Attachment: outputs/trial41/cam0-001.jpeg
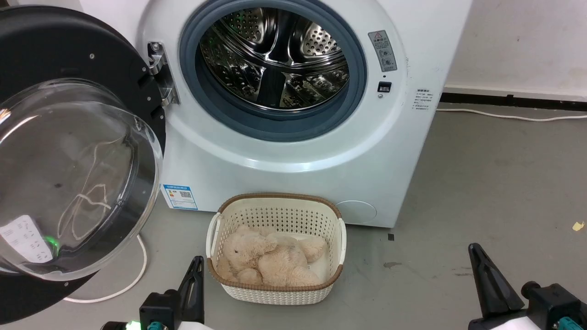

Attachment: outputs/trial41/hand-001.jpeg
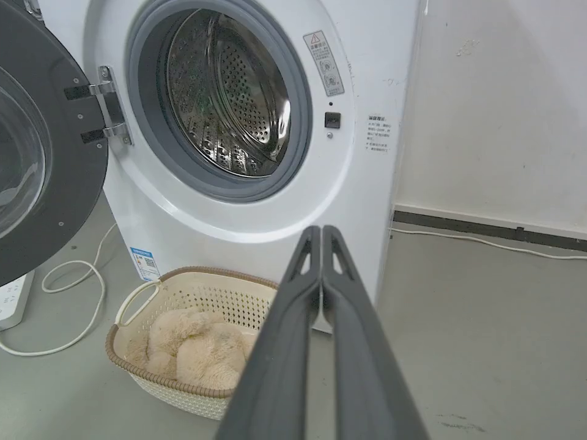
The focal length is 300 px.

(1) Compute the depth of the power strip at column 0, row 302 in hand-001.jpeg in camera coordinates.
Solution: 0.791 meters, roughly.
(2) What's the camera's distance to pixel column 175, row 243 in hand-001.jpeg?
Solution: The depth is 0.683 meters.
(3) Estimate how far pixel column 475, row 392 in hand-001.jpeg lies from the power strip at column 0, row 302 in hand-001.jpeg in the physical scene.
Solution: 1.138 meters or so.
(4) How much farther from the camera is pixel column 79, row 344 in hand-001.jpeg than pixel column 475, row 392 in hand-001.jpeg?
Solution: 0.150 meters behind.
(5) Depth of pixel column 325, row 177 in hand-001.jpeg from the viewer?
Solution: Pixel column 325, row 177 in hand-001.jpeg sits about 0.471 meters away.
